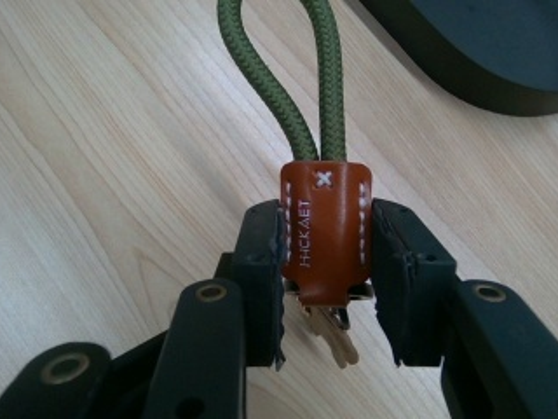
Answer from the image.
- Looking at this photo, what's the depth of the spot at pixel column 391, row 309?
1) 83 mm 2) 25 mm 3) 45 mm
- 1)
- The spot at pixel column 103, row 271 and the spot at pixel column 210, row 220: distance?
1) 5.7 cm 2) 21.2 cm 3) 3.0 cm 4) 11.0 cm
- 1)
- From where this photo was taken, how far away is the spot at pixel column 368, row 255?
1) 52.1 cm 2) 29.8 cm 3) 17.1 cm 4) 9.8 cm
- 4)
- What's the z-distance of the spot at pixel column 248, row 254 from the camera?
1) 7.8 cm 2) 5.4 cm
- 1)
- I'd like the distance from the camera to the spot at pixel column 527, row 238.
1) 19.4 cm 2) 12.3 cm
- 1)
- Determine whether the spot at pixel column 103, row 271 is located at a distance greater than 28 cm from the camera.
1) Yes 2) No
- 2)
